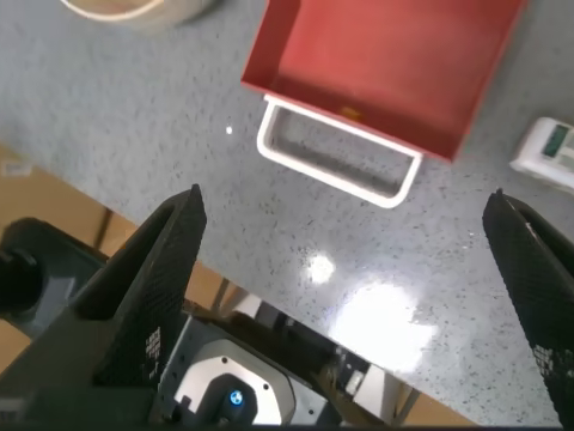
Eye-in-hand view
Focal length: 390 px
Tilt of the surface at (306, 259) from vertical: 90°
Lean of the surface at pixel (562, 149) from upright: 88°
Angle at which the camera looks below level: 69°
